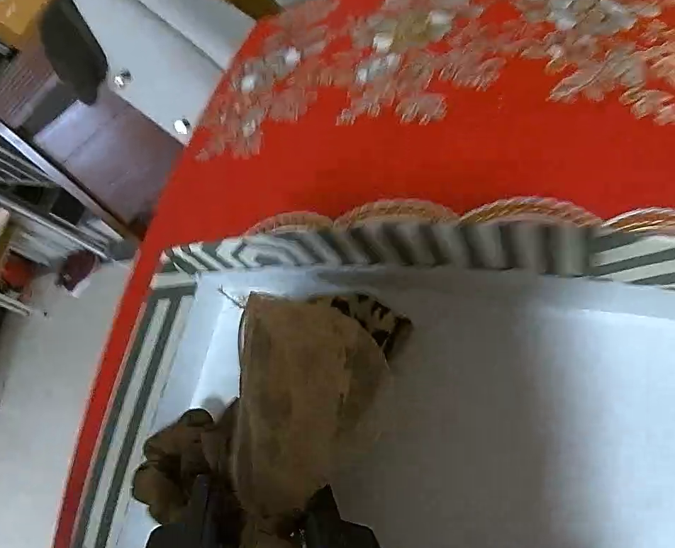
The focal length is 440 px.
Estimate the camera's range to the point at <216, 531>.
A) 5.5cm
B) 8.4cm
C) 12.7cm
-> B
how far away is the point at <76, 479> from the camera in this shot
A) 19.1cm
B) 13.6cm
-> A
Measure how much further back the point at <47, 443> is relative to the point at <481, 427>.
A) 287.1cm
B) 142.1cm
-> B
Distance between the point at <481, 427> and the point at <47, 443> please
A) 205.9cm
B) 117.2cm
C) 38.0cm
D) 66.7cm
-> A
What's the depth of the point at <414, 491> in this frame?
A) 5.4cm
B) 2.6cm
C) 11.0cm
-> C
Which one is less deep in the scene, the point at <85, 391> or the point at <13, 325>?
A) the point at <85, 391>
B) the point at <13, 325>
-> A
